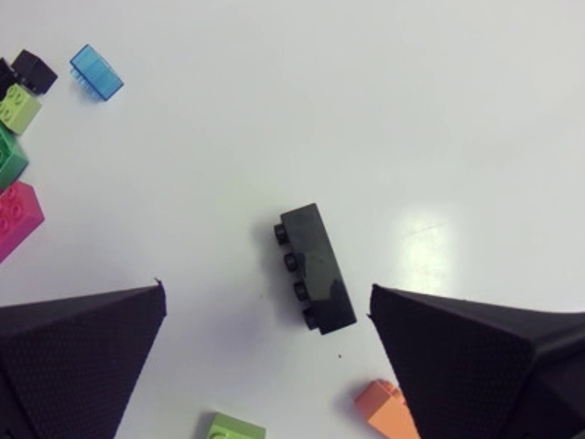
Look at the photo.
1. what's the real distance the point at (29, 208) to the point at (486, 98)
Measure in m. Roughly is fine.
The distance is about 0.34 m.
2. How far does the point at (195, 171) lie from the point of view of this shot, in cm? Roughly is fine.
Its depth is about 20 cm.
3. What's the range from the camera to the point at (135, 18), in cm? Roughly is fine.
Somewhere near 22 cm.
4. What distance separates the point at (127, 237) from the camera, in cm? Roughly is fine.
Approximately 19 cm.
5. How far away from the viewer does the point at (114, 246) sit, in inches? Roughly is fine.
7 in or so.
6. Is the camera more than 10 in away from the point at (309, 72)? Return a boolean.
false
